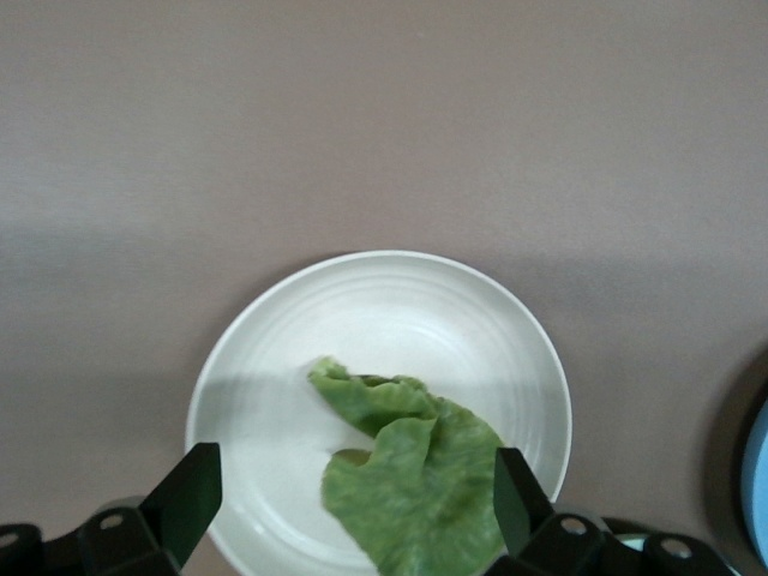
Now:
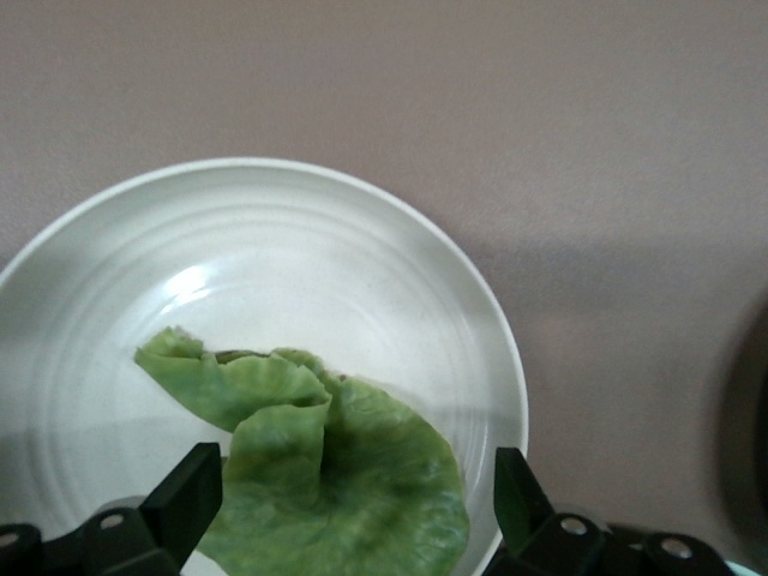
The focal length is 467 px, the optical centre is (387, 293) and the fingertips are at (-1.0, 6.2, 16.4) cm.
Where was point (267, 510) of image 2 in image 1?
[382, 488]
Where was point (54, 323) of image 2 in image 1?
[250, 349]
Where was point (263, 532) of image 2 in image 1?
[377, 503]
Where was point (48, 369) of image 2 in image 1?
[242, 380]
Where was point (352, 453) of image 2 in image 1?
[445, 452]
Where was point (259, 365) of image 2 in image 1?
[394, 389]
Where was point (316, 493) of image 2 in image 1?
[419, 479]
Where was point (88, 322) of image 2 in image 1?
[271, 348]
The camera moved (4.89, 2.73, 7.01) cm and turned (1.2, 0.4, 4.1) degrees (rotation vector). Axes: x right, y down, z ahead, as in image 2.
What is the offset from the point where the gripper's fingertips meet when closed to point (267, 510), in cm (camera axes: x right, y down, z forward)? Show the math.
In image 1: (382, 488)
Lens distortion: small
Corrected for the turn = (382, 488) rotated by (-1.2, -0.4, -4.1) degrees = (393, 500)
Disparity in x = 393 - 267 = 126 px
Pixels from centre = 393 - 387 = 6 px
Depth = (focal length × move right - pixels from centre × move ahead) / disparity = (467 × 4.89 - 6 × 7.01) / 126 = (2283.63 - 42.06) / 126 = 2241.57 / 126 = 17.8 cm
Right of the camera = (x - centre x) × depth / focal length = (267 - 387) × 17.8 / 467 = -4.6 cm
Down from the camera = (y - centre y) × depth / focal length = (510 - 293) × 17.8 / 467 = 8.3 cm
Offset = (right, down, depth) - fingertips = (-4.6, 8.3, 17.8) - (-1.0, 6.2, 16.4) = (-3.6, 2.1, 1.4) cm
If I closed now, would that point be between the fingertips? no
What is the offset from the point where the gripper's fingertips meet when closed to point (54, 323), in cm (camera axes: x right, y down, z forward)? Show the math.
In image 1: (250, 349)
Lens distortion: small
Corrected for the turn = (250, 349) rotated by (-1.2, -0.4, -4.1) degrees = (251, 369)
Disparity in x = 251 - 54 = 197 px
Pixels from centre = 251 - 387 = -136 px
Depth = (focal length × move right - pixels from centre × move ahead) / disparity = (467 × 4.89 - (-136) × 7.01) / 197 = (2283.63 - (-953.36)) / 197 = 3236.99 / 197 = 16.4 cm
Right of the camera ≈ -11.9 cm
Down from the camera ≈ 1.1 cm
Offset = (right, down, depth) - fingertips = (-11.9, 1.1, 16.4) - (-1.0, 6.2, 16.4) = (-10.9, -5.1, 0.0) cm
If I closed now, would that point be between the fingertips? no
